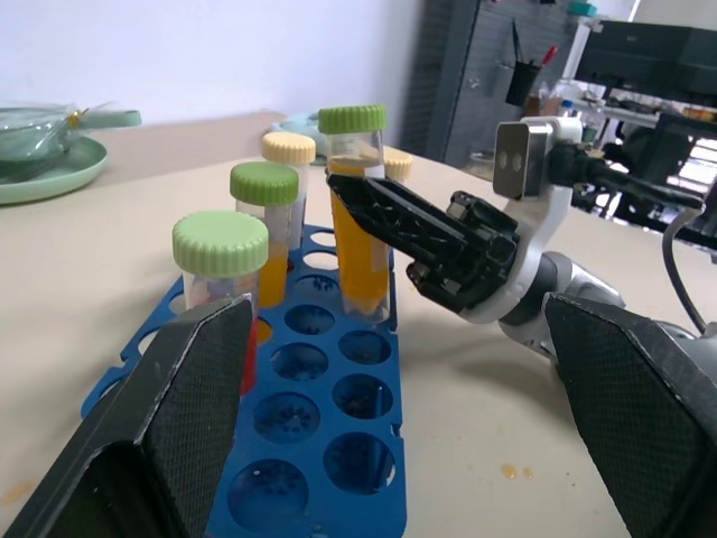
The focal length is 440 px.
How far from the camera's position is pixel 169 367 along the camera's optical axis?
0.07m

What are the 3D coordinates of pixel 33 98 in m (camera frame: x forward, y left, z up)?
(0.530, 0.396, 0.215)

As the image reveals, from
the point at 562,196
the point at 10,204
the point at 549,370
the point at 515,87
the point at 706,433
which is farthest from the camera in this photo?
the point at 515,87

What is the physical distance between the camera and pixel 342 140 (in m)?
0.21

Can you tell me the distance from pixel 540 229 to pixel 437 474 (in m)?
0.14

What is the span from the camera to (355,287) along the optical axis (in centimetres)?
23.8

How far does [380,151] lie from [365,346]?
10.2cm

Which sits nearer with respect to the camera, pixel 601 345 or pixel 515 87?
pixel 601 345

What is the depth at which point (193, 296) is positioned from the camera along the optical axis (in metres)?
0.16

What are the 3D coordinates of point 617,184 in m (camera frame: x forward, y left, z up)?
(0.189, -0.114, 0.039)

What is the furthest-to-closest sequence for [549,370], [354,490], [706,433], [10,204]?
1. [10,204]
2. [549,370]
3. [354,490]
4. [706,433]

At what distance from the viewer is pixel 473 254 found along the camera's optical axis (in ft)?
0.73

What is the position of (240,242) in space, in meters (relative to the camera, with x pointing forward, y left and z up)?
(0.153, 0.041, 0.011)

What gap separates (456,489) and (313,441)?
85mm

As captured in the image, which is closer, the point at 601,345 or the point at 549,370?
the point at 601,345

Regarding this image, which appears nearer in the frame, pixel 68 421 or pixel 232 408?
pixel 232 408

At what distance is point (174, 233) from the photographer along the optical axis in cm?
15.5

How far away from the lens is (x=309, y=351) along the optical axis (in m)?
0.22

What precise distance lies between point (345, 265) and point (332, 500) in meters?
0.12

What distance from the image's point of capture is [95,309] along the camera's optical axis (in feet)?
0.93

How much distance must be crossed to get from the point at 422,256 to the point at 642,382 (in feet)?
0.52

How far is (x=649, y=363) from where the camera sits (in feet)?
0.21

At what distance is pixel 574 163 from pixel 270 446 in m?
0.18
